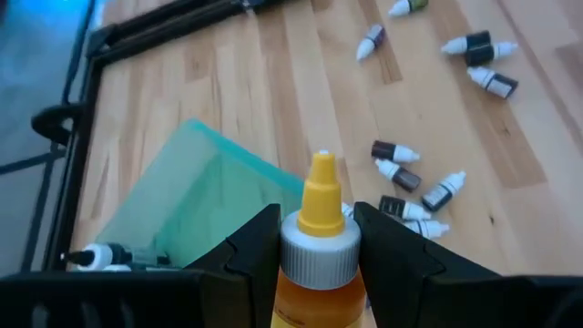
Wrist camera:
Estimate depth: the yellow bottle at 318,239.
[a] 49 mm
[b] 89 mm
b

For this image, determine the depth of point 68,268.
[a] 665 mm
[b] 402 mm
b

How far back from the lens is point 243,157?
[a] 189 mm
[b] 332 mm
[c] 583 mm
b

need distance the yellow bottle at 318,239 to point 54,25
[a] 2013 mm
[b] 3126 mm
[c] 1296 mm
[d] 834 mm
b

